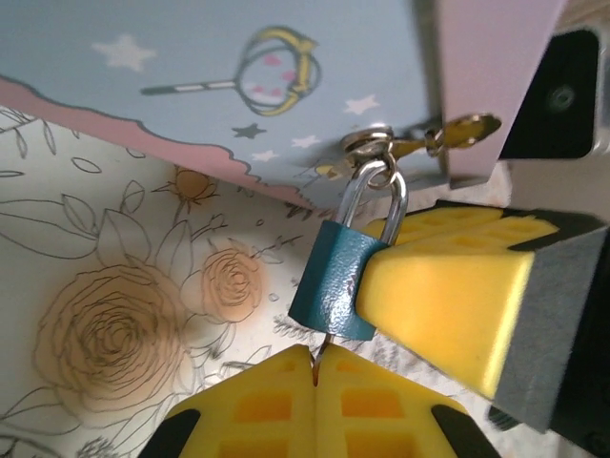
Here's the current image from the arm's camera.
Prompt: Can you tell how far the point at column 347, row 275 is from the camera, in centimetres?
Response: The distance between the camera and the point at column 347, row 275 comes out to 8.4cm.

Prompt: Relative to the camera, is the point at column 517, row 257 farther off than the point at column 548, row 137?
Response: No

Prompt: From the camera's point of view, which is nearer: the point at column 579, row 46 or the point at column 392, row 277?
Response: Comparing the point at column 579, row 46 with the point at column 392, row 277, the nearer to the camera is the point at column 392, row 277.

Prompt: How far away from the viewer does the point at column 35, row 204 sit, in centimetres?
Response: Seen from the camera, the point at column 35, row 204 lies at a depth of 9.1cm.

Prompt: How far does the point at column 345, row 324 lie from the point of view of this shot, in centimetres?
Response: From the lens, the point at column 345, row 324 is about 8.5cm away.

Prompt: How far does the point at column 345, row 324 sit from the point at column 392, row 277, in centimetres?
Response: The 3D distance between the point at column 392, row 277 and the point at column 345, row 324 comes to 1.5cm.

